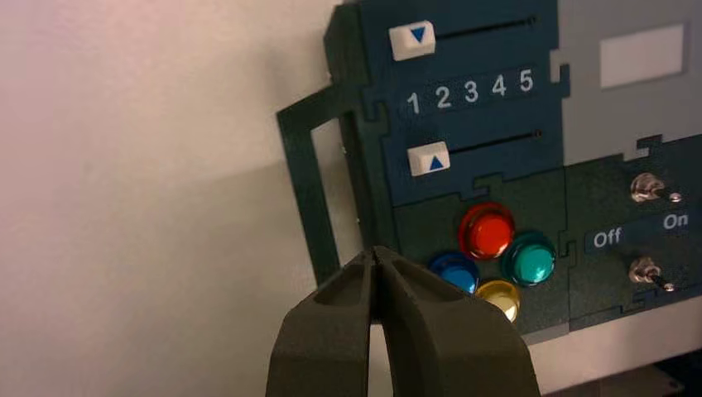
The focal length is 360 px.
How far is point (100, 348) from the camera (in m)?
0.268
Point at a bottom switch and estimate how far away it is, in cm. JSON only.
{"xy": [647, 273], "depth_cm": 21.9}
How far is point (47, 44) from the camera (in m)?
0.218
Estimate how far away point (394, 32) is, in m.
0.169
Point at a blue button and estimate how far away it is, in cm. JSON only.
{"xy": [453, 271], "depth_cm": 19.5}
